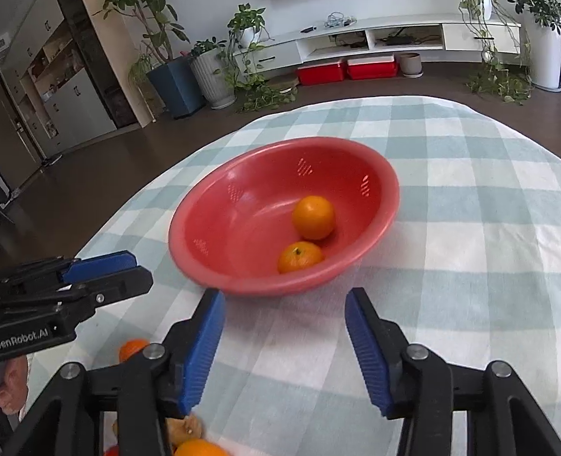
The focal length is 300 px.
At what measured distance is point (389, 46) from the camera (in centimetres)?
162.9

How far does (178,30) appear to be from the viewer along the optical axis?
200.3cm

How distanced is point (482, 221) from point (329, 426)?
0.210 meters

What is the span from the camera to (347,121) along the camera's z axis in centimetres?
43.4

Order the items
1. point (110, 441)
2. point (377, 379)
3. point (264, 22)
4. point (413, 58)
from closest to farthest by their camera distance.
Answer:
point (377, 379) < point (110, 441) < point (413, 58) < point (264, 22)

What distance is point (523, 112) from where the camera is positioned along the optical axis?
110.2 cm

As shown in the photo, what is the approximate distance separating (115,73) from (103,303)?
3.206 meters

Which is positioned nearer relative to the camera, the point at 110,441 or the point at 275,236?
the point at 110,441

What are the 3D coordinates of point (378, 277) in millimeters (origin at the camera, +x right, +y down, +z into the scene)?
(77, 39, 224)

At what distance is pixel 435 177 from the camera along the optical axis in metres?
0.285

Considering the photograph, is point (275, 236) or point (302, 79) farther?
point (302, 79)

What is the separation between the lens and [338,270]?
174mm

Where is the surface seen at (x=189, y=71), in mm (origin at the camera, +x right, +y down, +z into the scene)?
(-798, -1353, 2258)

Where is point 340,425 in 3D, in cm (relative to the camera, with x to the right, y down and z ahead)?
(3.6, 12.2, 15.2)

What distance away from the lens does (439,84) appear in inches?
61.09

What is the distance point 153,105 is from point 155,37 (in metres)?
0.866

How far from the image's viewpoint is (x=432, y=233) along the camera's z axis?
0.775 ft

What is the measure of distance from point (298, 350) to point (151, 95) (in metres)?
3.198

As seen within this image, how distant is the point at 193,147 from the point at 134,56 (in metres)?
1.680

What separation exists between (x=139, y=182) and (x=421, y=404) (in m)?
2.044

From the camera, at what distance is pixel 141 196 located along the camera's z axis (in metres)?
0.457

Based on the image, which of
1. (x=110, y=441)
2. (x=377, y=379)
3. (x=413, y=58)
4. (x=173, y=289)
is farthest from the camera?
(x=413, y=58)

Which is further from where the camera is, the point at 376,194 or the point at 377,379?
the point at 376,194
